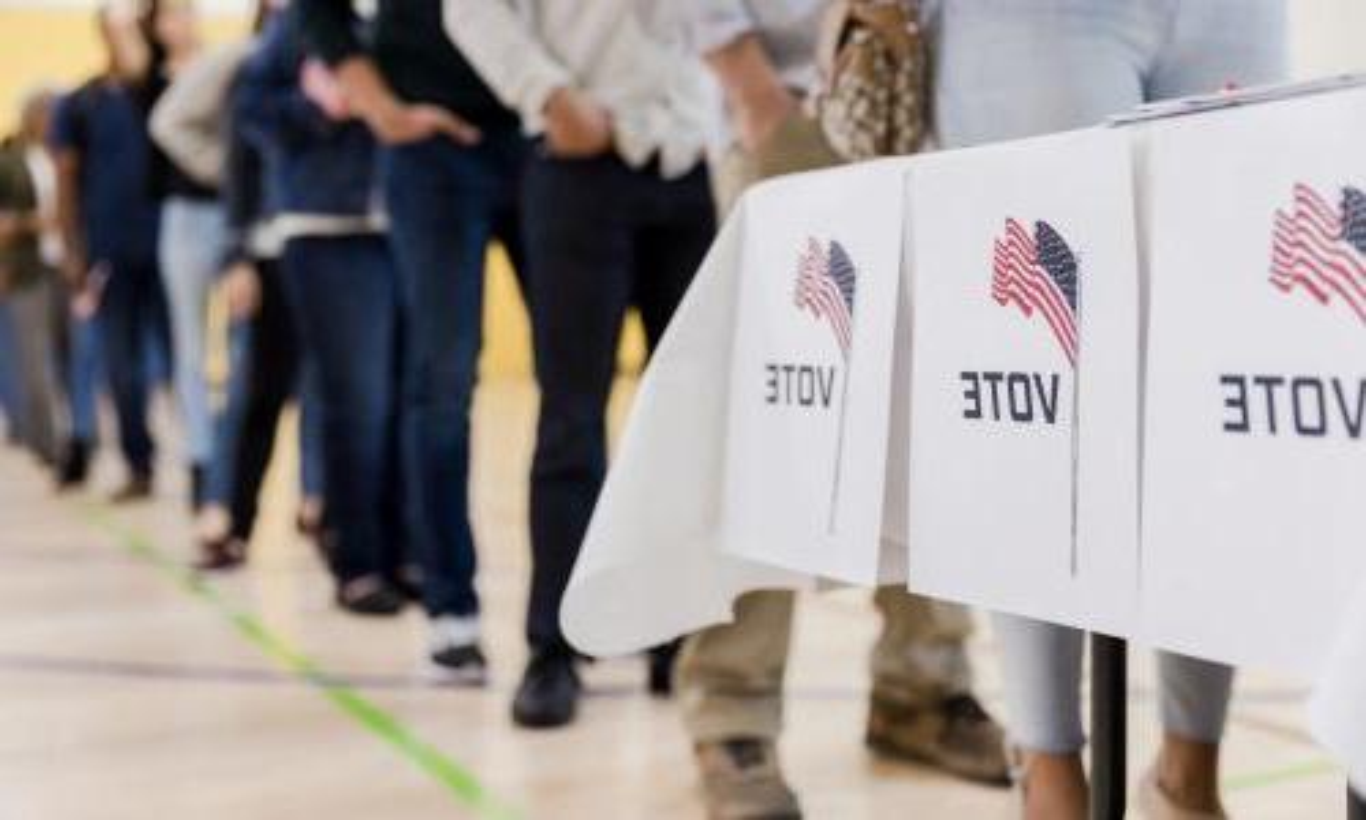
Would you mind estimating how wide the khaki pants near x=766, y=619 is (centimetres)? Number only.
40.8
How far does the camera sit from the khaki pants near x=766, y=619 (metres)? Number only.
3.478
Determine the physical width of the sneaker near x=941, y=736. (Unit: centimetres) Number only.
11.3
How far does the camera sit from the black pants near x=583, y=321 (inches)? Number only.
151.4
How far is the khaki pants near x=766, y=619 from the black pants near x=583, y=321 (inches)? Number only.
25.3
